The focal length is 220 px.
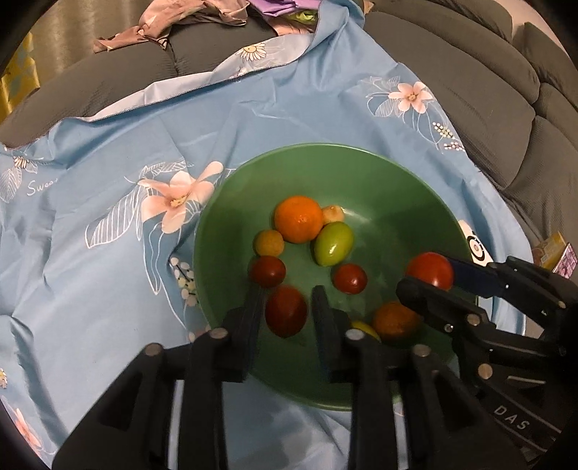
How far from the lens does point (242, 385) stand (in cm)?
12.3

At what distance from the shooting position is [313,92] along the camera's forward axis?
0.444 meters

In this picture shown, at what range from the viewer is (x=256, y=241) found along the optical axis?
19.5 centimetres

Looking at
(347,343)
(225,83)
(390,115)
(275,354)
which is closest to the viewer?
(347,343)

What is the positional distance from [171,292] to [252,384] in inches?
4.13

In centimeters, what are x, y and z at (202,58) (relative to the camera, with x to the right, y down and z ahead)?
(-19.3, -39.2, 34.3)

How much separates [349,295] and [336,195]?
101 millimetres

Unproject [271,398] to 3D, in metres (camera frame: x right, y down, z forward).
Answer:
(-0.012, 0.106, 0.116)

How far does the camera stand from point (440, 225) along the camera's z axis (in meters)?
0.167

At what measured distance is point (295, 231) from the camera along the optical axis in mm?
196

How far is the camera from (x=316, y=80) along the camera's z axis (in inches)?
17.68

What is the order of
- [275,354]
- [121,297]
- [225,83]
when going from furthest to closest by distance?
[225,83], [121,297], [275,354]

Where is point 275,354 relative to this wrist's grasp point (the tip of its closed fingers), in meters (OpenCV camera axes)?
(-0.010, 0.048, 0.009)

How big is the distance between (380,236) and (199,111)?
368 millimetres

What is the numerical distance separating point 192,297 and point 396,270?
0.187 meters

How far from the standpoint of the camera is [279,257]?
203 mm

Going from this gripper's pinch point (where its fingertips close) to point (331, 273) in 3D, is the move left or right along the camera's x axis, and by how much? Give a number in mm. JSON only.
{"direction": "right", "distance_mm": 39}

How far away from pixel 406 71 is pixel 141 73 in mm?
643

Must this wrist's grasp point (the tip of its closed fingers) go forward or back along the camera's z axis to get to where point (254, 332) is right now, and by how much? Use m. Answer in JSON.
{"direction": "back", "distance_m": 0.048}

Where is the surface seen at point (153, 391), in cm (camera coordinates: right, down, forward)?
(-4.1, 4.6, 4.4)

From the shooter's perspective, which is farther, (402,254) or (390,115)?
(390,115)

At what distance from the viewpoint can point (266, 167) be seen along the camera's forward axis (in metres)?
0.178

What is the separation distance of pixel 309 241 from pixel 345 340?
0.146m

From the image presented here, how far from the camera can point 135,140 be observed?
29.3cm

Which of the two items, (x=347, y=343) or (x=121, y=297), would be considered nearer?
(x=347, y=343)

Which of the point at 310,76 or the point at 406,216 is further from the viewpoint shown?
the point at 310,76

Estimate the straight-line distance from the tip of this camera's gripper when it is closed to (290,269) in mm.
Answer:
69
